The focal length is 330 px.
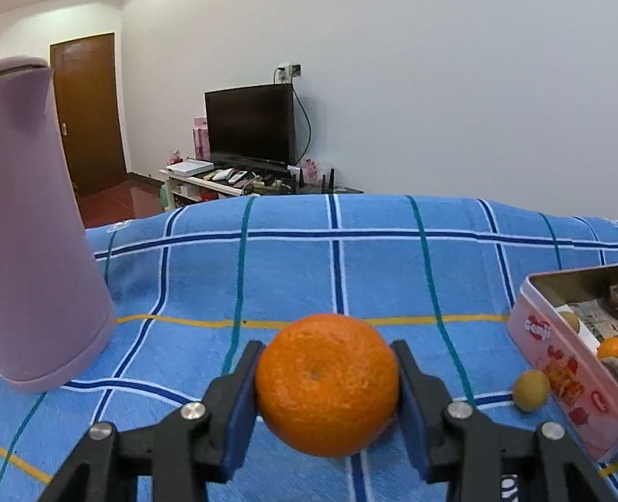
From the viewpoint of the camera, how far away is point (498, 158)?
1.092 metres

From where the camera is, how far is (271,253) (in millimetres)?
269

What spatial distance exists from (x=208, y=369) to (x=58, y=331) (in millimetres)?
118

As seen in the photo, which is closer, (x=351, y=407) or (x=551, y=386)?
(x=351, y=407)

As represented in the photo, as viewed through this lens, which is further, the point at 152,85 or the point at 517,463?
the point at 152,85

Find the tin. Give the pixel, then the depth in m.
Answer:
(564,372), 0.152 m

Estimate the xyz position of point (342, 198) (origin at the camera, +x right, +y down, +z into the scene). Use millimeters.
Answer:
(32, -51, 309)

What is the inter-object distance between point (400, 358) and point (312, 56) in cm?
173.7

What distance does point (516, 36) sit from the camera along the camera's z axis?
0.833m

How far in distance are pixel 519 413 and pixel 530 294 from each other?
88 mm

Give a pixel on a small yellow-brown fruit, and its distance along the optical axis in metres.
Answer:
(530, 390), 0.149 metres

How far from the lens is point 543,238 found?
0.885 feet

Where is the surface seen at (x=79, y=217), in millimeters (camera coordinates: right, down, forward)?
(-188, -30, 216)

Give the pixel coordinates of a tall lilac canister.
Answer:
(14, 266)

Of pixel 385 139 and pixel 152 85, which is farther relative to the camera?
pixel 152 85

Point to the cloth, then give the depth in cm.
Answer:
(336, 266), 26.4 cm

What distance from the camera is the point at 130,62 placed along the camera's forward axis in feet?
9.616

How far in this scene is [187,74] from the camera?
7.394 ft

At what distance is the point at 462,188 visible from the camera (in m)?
1.243

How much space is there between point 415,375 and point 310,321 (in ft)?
0.122

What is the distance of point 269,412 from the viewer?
0.285ft
